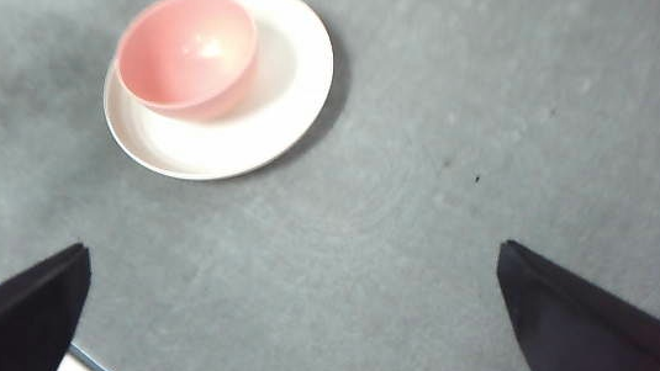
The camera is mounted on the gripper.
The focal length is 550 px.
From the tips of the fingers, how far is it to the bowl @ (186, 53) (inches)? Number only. 15.8
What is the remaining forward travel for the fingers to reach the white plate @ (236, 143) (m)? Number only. 0.319
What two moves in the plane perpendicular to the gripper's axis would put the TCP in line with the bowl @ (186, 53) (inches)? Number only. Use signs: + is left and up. 3.8, -1.9
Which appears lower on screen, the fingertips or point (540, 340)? point (540, 340)
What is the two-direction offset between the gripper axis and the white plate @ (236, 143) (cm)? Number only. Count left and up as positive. 4.8, -10.7
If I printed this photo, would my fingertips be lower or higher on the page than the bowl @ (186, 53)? lower
